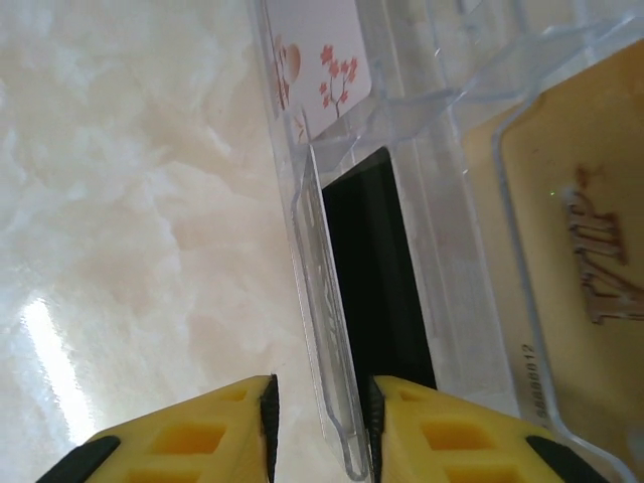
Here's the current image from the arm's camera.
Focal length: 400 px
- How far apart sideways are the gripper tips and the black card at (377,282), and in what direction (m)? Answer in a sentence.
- To line the gripper up with the black card at (377,282), it needs to move 0.015 metres right.
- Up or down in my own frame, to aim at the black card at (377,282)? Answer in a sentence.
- To line up on the black card at (377,282), the camera view shows the gripper should go up.
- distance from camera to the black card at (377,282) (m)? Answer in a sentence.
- Along the camera's viewing axis, the black card at (377,282) is 0.109 metres out.
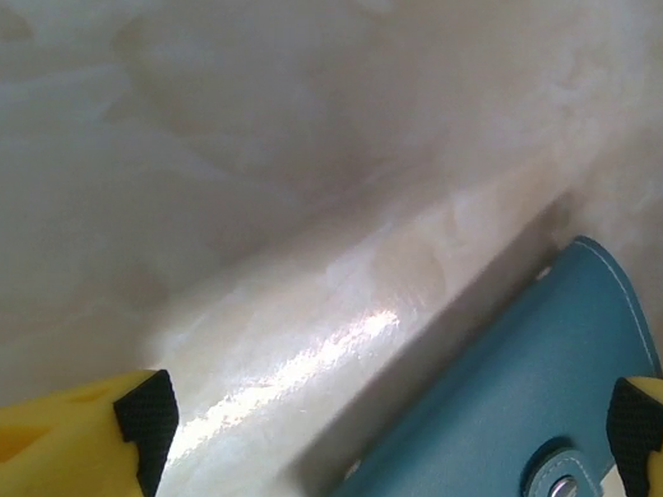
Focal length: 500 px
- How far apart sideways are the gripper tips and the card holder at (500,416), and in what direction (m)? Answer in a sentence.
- To line the gripper up with the card holder at (500,416), it needs to move 0.028 metres right.
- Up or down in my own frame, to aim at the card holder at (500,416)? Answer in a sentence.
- To line up on the card holder at (500,416), the camera view shows the gripper should go down.
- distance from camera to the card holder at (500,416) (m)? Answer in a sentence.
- Along the camera's viewing axis, the card holder at (500,416) is 0.130 metres out.
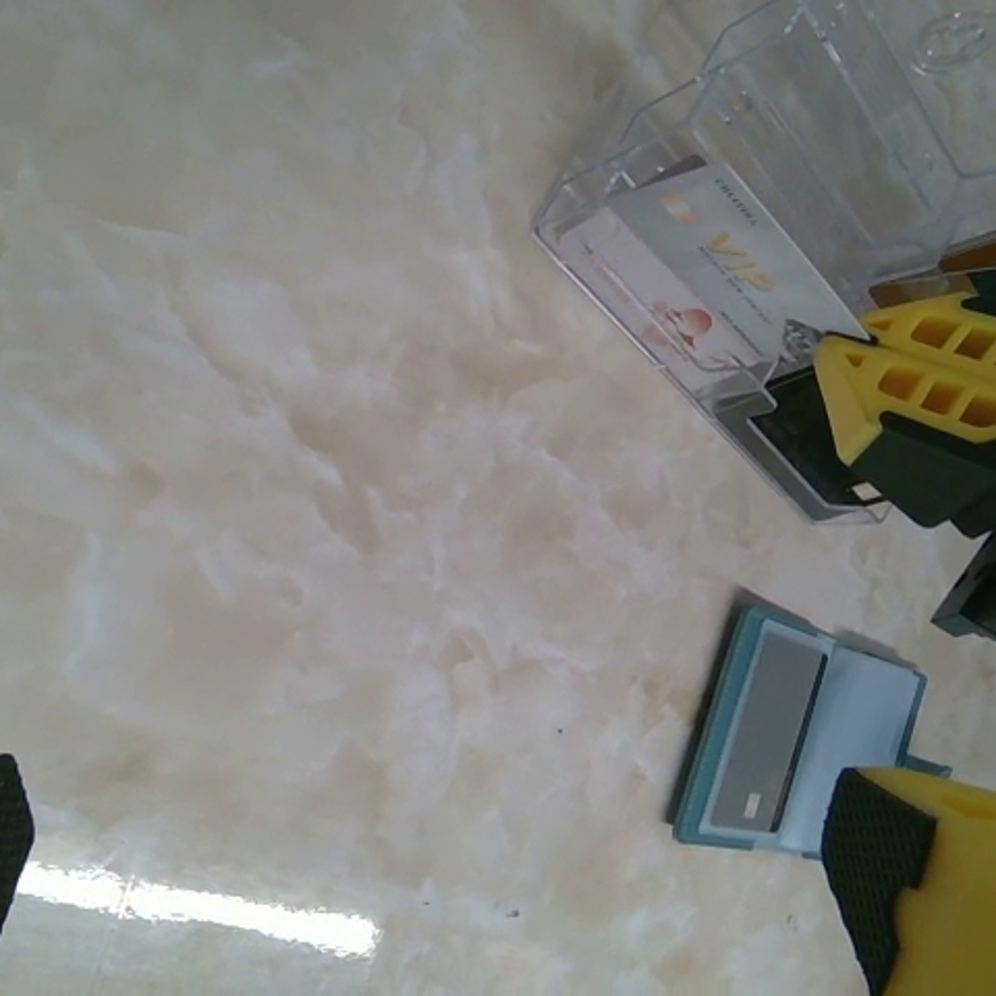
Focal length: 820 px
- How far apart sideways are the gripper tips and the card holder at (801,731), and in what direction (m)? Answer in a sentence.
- To line the gripper up with the card holder at (801,731), it needs to move 0.172 metres right.
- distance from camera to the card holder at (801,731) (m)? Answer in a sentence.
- Along the camera's viewing axis, the card holder at (801,731) is 0.371 metres out.
